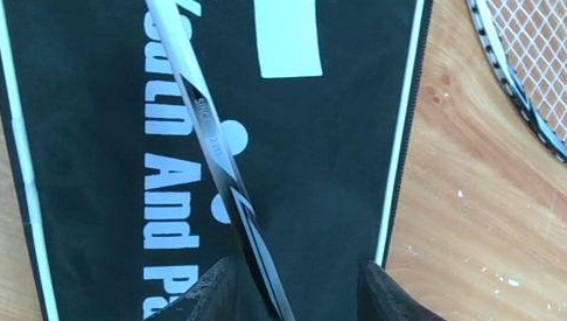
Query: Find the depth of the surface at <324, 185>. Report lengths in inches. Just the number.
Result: 7.7
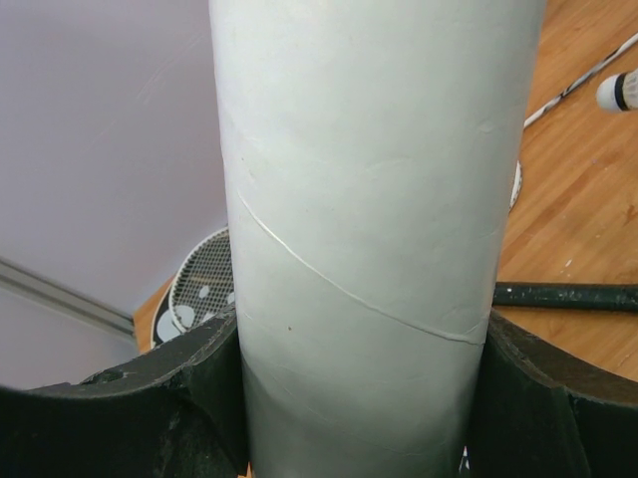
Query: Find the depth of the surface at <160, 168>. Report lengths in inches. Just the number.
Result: 28.0
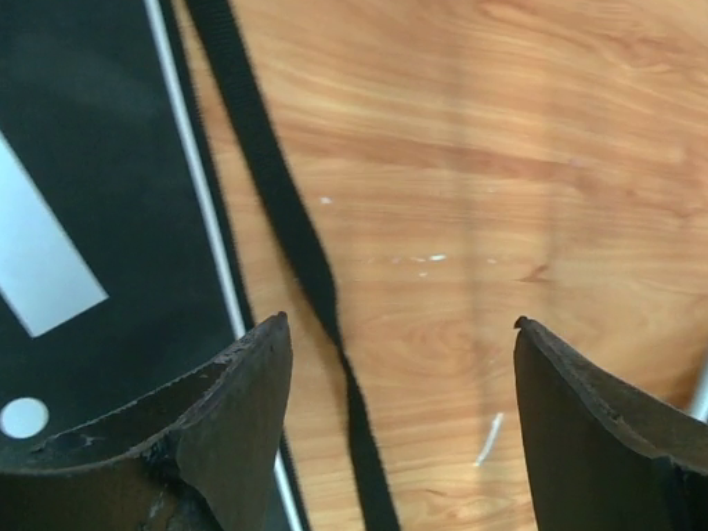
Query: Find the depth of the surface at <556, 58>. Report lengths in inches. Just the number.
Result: 14.3
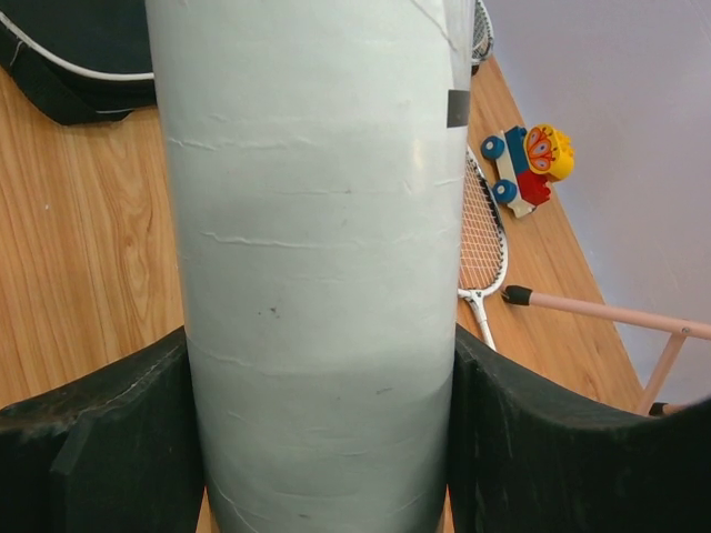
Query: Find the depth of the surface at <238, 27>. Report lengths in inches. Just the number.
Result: 2.7
